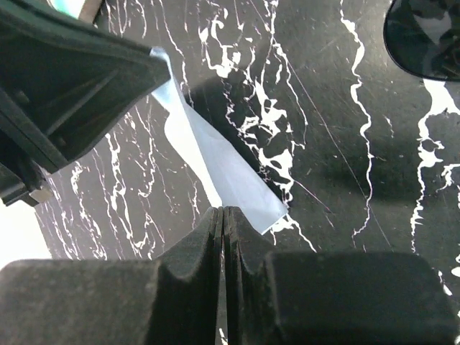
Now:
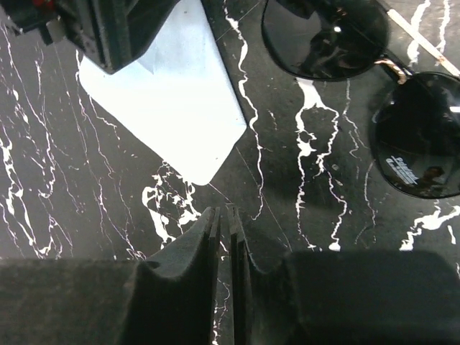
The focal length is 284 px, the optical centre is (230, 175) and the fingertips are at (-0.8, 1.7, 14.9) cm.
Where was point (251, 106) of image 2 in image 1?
[363, 111]
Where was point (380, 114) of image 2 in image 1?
out of view
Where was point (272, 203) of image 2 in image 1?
[381, 216]
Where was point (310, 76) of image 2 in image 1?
[442, 77]
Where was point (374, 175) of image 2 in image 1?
out of view
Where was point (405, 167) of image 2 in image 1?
out of view
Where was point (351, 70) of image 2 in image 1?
out of view
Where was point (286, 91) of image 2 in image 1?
[408, 95]
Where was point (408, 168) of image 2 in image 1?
out of view
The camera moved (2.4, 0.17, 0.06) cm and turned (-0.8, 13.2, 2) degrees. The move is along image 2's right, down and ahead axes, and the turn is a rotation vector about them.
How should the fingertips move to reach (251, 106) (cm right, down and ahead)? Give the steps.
Same point in image 1: (363, 111)
Lens distortion: small
Corrected for the turn = (363, 111) rotated by (0.8, -13.2, -2) degrees = (288, 109)
Shift in x = 288 − 251 = 37 px
Pixels from centre = 288 − 230 = 58 px
Depth = (focal length × move right − pixels from centre × move ahead) ÷ shift = (284 × 2.4 − 58 × 0.06) ÷ 37 = (681.6 − 3.48) ÷ 37 = 678.12 ÷ 37 = 18.3 cm
Right of the camera = (x − centre x) × depth ÷ focal length = (251 − 230) × 18.3 ÷ 284 = 1.4 cm
Down from the camera = (y − centre y) × depth ÷ focal length = (106 − 175) × 18.3 ÷ 284 = -4.4 cm
From the fingertips = (right, down, depth) − fingertips = (1.4, -4.4, 18.3) − (-0.8, 1.7, 14.9) = (2.2, -6.1, 3.4) cm
If I closed now, would that point be between the fingertips? no
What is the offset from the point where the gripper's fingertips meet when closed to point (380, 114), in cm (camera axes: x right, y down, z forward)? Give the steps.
Same point in image 1: out of view, so can't triangulate
Depth by eye ≈ 13.6 cm
Right of the camera = (x − centre x) × depth ÷ focal length = (380 − 230) × 13.6 ÷ 284 = 7.2 cm
Down from the camera = (y − centre y) × depth ÷ focal length = (114 − 175) × 13.6 ÷ 284 = -2.9 cm
From the fingertips = (right, down, depth) − fingertips = (7.2, -2.9, 13.6) − (-0.8, 1.7, 14.9) = (8.0, -4.6, -1.3) cm
If I closed now, would that point be between the fingertips? no
